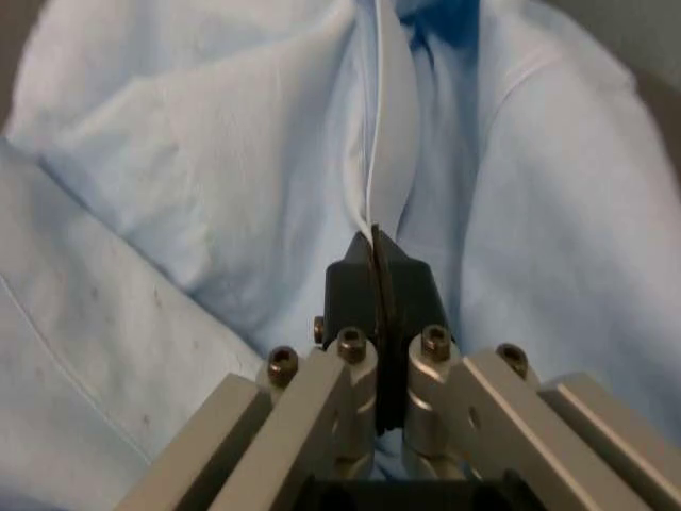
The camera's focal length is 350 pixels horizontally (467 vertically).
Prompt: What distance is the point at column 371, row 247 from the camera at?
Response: The depth is 13.0 cm.

